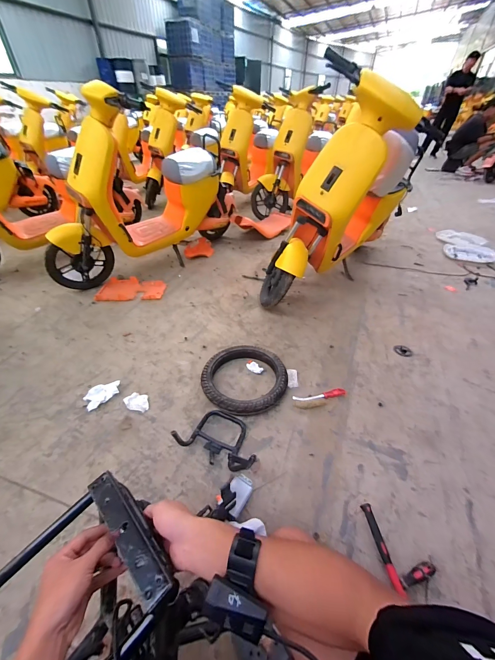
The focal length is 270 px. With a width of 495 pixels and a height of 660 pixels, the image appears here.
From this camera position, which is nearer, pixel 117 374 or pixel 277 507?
pixel 277 507

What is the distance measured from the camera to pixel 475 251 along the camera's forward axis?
7.019ft

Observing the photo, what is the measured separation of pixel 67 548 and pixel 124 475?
0.560m

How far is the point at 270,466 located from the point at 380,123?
1387mm

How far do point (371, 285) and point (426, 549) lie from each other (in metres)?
1.376

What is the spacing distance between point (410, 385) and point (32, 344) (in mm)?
1753

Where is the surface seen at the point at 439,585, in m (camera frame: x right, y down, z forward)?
(0.505, 0.671, 0.718)

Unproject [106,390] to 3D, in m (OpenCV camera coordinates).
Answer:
(-0.564, 0.244, 1.097)

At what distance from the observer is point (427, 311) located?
61.52 inches

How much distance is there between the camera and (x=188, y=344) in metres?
1.363

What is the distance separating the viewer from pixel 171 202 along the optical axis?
1856mm

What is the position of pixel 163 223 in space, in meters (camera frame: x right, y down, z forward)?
(-0.571, -0.719, 1.850)

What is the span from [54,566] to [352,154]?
1.459m

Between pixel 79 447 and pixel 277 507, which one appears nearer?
pixel 277 507

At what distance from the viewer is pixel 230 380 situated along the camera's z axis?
1182 mm

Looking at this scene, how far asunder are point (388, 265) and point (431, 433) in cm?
135.0

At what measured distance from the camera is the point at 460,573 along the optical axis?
725 mm

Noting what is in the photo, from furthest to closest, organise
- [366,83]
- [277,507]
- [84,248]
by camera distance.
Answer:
[84,248] > [366,83] > [277,507]

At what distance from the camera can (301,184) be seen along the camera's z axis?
127.9 cm

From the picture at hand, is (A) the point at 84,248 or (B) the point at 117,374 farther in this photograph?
(A) the point at 84,248

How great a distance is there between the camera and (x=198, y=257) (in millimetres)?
2068

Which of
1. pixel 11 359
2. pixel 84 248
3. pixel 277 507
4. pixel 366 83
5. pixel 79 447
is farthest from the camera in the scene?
pixel 84 248

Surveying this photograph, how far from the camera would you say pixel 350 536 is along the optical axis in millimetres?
775
